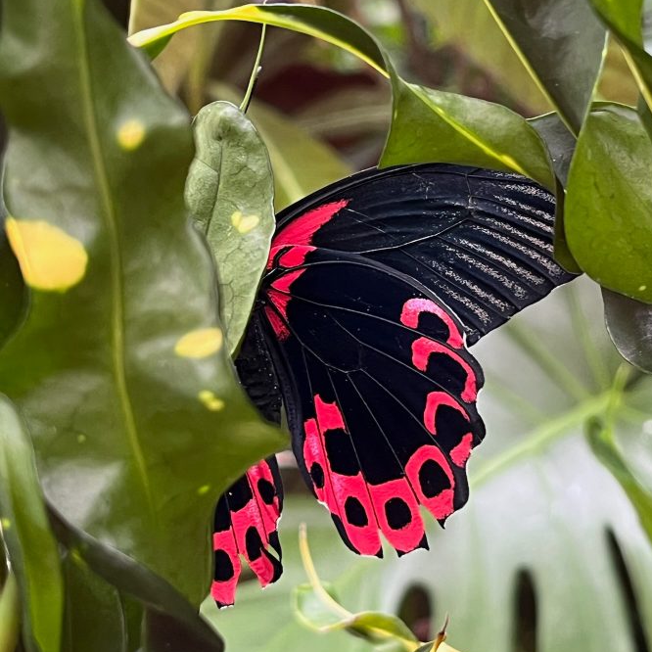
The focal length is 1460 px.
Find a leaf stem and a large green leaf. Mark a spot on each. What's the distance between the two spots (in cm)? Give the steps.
Leaf stem: pixel (254, 71), depth ≈ 25.2 cm
Large green leaf: pixel (409, 103), depth ≈ 24.3 cm
Gap in the image plane ≈ 2.7 cm
Depth gap = 25.2 − 24.3 = 0.9 cm
Straight-line distance = √(gap in the image plane² + depth gap²) = √(2.7² + 0.9²) = 2.8 cm
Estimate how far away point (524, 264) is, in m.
0.277
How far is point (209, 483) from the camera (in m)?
0.203
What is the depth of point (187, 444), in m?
0.200
